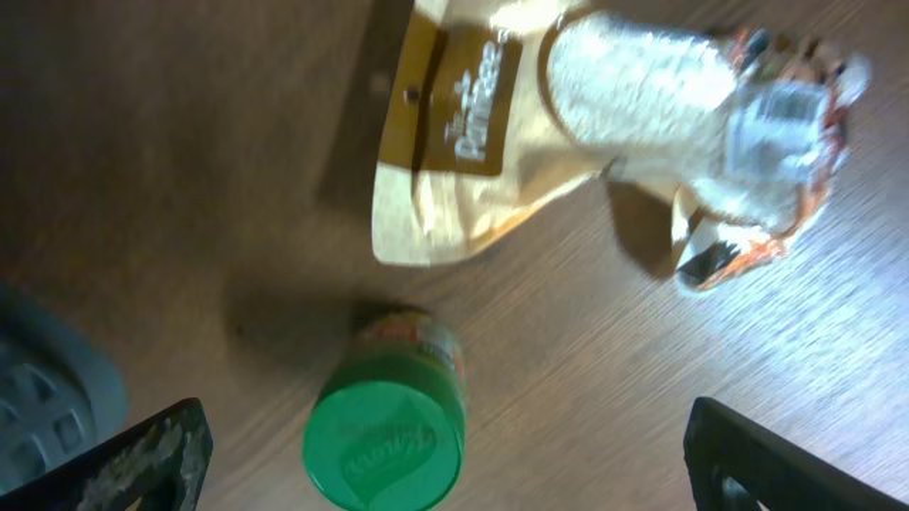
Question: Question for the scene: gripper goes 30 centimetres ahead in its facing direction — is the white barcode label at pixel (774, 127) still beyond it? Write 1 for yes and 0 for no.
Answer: 0

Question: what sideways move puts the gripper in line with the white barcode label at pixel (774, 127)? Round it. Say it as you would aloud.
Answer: right fifteen centimetres

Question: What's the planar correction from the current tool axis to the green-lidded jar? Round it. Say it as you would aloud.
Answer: left three centimetres, then down seven centimetres

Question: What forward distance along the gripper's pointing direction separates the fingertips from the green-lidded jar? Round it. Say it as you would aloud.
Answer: six centimetres

